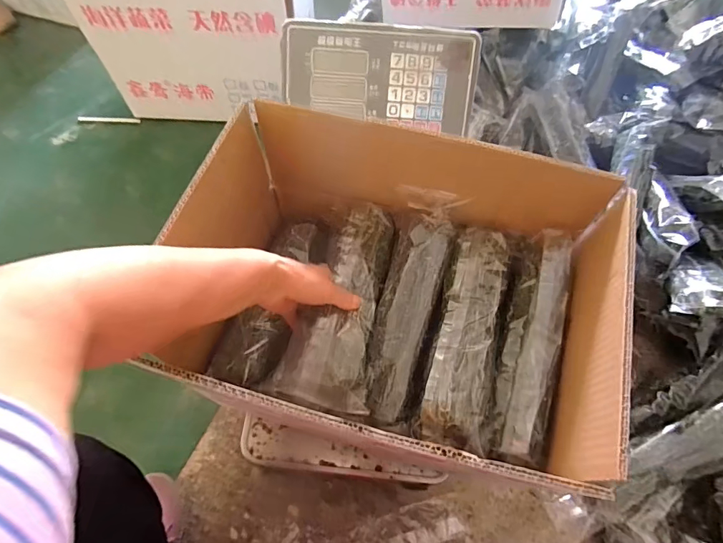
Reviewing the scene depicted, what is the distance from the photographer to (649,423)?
0.658 metres

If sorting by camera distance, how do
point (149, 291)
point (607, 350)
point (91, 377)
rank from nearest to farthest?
1. point (149, 291)
2. point (607, 350)
3. point (91, 377)

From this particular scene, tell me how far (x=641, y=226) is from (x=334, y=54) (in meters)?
0.594

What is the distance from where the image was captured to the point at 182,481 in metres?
0.662

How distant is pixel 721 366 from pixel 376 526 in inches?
22.71

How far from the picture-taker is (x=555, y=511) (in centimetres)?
62.9

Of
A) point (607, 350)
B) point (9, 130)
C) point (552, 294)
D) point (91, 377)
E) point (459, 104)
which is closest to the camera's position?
point (607, 350)

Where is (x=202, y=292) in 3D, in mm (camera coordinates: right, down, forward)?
(-116, 15, 310)

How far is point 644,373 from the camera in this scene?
29.54 inches

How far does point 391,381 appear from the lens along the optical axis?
0.447 metres

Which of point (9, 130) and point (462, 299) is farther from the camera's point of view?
point (9, 130)

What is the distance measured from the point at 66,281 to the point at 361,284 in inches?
12.25

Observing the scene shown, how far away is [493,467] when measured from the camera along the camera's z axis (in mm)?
300

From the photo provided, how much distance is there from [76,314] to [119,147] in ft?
3.014

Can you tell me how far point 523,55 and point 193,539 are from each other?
47.74 inches

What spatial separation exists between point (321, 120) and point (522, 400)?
38.0 centimetres

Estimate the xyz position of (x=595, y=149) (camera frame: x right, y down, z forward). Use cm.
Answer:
(49.1, -25.7, 89.4)

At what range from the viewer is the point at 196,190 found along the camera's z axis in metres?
0.408

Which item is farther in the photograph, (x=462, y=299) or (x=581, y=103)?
(x=581, y=103)

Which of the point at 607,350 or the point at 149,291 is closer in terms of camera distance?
the point at 149,291

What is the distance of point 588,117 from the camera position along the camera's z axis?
988 millimetres

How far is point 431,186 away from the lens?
52.8 centimetres

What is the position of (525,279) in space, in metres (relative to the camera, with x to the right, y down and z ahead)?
(0.192, 0.009, 0.498)
